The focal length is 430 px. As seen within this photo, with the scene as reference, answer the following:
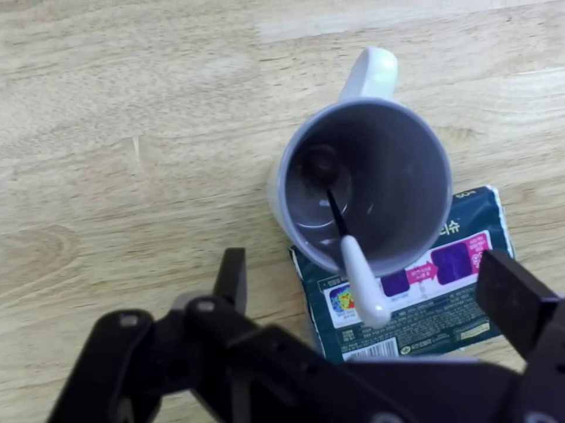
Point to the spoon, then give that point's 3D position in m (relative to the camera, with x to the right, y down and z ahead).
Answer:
[367, 288], at (0.035, 0.032, 0.177)

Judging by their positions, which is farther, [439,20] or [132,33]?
[439,20]

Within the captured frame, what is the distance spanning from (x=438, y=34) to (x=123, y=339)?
0.33 meters

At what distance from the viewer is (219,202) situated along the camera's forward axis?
0.32 meters

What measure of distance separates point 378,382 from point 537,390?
0.093 ft

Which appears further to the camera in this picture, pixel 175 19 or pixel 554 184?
pixel 554 184

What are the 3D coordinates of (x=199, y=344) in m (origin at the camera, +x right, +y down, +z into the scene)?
(-0.021, 0.034, 0.111)

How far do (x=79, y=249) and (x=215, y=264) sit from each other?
0.10 meters

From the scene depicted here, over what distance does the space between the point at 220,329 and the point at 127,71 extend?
25.5 centimetres

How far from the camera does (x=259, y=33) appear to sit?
315 mm

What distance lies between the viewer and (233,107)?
12.40 inches

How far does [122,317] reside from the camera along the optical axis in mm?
107

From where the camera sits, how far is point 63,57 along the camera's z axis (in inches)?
11.72

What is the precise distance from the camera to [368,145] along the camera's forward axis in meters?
0.27

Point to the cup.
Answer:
(416, 170)

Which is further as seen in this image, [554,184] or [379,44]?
[554,184]

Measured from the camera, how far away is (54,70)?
297 mm

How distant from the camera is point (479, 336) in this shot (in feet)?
1.07

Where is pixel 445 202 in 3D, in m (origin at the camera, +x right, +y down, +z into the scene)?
(0.077, -0.004, 0.204)
